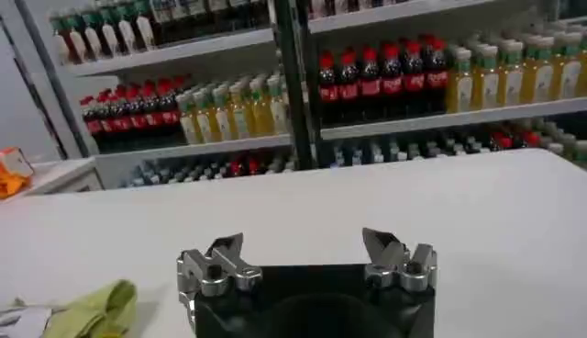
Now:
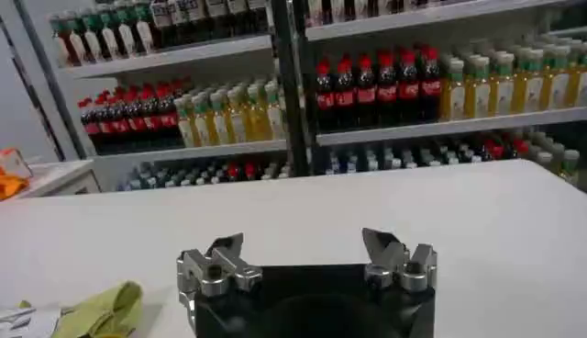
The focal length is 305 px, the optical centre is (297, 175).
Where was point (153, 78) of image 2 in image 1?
[155, 75]
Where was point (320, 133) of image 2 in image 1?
[324, 127]
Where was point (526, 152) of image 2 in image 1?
[536, 142]
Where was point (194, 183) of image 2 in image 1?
[198, 179]
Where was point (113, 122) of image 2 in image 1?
[115, 120]
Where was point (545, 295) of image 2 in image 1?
[569, 288]
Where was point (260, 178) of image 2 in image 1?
[263, 174]
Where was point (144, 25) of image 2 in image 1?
[144, 20]
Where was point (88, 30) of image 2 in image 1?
[88, 27]
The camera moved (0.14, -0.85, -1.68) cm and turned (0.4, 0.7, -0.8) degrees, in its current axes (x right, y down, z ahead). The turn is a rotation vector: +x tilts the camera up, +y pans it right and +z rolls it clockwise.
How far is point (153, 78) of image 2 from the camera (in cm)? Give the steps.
Same point in image 1: (155, 75)
Lens distortion: small
Without the rotation = (155, 75) rotated by (-0.4, -0.7, 0.8) degrees = (152, 75)
Disparity in y = 75 - 78 = -3 px, too small to triangulate
Depth by eye ≈ 140.0 cm
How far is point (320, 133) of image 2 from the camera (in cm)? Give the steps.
Same point in image 1: (324, 127)
Lens distortion: small
Without the rotation = (324, 127) rotated by (-0.4, -0.7, 0.8) degrees = (321, 130)
Disparity in y = 130 - 133 = -3 px, too small to triangulate
Depth by eye ≈ 108.0 cm
